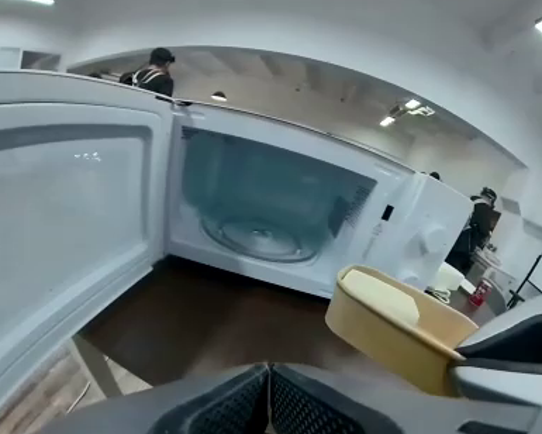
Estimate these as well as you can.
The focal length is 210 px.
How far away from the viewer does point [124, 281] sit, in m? Approx. 0.240m
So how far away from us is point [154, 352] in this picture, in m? Approx. 0.188m
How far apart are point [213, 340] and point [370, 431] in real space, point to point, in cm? Approx. 23.7cm
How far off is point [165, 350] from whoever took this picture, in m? Approx. 0.196m
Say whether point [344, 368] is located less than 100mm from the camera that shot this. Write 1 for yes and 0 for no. 0
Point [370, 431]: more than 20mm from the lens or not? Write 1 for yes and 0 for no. 1
